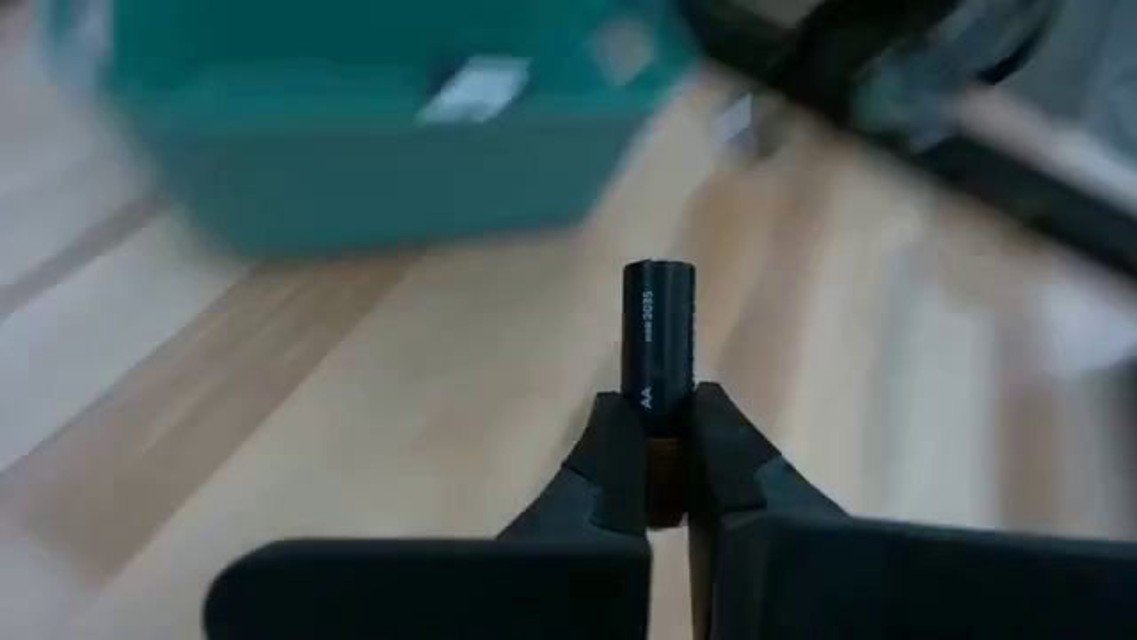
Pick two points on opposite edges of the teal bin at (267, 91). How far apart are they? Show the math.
Actual span ≈ 16.2 cm
Edges: (123, 128), (638, 128)
Span in pixels = 638 - 123 = 515 px
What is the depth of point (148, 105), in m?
0.151
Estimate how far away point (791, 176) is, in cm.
34.3
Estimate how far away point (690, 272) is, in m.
0.109
